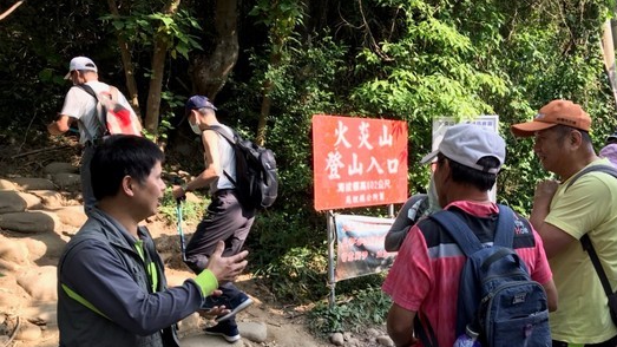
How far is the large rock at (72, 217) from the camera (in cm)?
572.7
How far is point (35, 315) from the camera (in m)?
4.238
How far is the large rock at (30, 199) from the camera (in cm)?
596.9
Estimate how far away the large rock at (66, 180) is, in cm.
667.2
